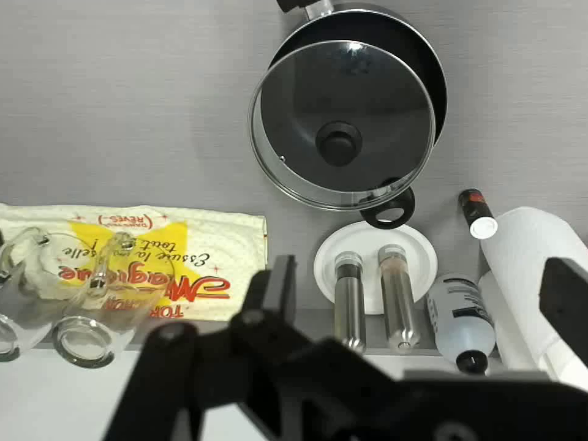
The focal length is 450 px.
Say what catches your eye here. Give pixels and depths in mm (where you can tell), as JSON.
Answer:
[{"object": "glass lid", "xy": [340, 110]}, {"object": "black knob", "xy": [338, 143], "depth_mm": 553}]

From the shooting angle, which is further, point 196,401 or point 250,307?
point 250,307

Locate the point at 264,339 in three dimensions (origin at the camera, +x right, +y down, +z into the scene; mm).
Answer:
(-7, 29, 109)

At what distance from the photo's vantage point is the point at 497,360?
31.85 inches

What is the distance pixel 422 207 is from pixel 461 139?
136mm

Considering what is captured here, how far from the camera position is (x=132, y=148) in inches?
30.10

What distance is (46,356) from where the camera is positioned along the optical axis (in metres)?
0.906

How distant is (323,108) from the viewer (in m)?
0.566

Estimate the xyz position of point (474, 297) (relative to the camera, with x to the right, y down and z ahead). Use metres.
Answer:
(0.327, 0.139, 0.788)

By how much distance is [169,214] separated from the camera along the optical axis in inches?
32.48

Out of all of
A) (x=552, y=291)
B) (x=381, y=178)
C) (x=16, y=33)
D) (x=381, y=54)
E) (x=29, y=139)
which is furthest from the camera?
(x=29, y=139)

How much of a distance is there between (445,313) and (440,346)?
5.7cm

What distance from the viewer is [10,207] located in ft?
2.807

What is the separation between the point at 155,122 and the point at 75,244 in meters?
0.316

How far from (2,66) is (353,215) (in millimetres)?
586

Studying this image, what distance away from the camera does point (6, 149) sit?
796mm

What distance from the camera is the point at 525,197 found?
0.734m

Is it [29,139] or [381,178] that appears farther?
[29,139]
